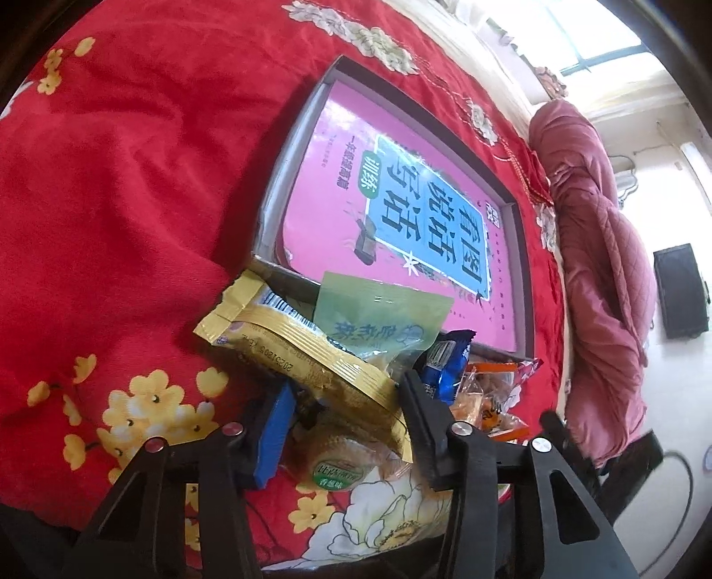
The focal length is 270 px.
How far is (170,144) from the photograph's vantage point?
0.12 meters

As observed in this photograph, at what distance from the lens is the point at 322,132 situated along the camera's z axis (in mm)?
178

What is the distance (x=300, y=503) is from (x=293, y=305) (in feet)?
0.36

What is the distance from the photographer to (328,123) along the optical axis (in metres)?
0.18

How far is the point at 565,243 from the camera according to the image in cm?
59.2

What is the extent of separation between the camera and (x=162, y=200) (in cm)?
10.8

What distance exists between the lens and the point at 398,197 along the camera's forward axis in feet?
0.69

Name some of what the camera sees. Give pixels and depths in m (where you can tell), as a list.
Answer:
- gold packet (311, 356): 0.103 m
- shallow tray (285, 147): 0.123 m
- pink book (400, 214): 0.209 m
- red floral bedspread (111, 200)

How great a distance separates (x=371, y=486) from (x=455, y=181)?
1.011 ft

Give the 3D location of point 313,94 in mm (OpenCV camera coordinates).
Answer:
(-25, -143, 145)

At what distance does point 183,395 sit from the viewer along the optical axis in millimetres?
100

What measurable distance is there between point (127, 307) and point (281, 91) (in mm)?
183

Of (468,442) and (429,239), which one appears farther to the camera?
(429,239)

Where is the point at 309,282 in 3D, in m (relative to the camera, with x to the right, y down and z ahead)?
(-0.018, -0.010, 0.121)

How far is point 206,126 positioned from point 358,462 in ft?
0.71

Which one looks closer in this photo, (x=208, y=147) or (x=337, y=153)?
(x=208, y=147)

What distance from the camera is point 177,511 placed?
49 mm

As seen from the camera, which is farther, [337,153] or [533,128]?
[533,128]
